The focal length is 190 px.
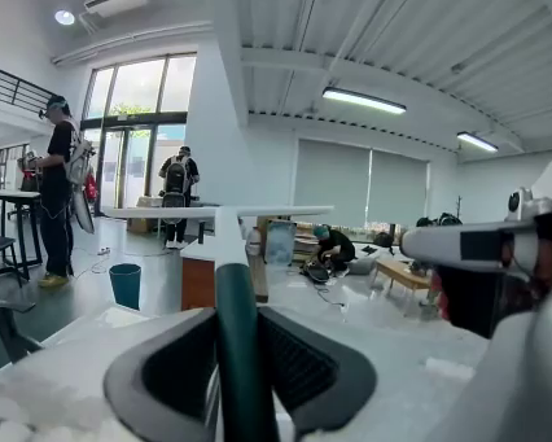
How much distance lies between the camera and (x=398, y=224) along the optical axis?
172.23 inches

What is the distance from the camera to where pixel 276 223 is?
3.417m

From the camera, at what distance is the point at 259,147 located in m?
3.688

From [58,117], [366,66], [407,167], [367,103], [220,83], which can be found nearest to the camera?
[58,117]

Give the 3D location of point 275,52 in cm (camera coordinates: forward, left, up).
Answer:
(173.6, -8.2, 183.4)

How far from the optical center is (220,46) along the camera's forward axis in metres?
1.404

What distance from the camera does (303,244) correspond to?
382.4 cm

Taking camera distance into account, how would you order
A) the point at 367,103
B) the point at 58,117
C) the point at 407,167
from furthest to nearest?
the point at 407,167 → the point at 367,103 → the point at 58,117

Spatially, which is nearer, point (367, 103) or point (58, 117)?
point (58, 117)

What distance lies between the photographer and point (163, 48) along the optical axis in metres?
3.151

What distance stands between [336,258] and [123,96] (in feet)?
20.034

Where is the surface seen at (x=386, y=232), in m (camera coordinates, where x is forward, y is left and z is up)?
(4.330, -2.514, -0.278)

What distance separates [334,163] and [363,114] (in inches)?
43.73

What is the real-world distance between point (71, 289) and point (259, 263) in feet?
8.350

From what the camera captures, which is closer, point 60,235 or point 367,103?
point 60,235

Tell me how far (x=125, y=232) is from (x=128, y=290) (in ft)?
8.386

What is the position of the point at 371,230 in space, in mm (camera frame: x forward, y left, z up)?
(4304, -2115, -211)

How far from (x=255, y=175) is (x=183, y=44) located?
3626 mm

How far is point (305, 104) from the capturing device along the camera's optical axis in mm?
3086

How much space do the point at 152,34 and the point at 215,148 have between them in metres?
3.405

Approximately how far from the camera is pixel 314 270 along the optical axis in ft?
10.126

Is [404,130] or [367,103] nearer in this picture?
[367,103]

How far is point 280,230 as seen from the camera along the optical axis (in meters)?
3.422
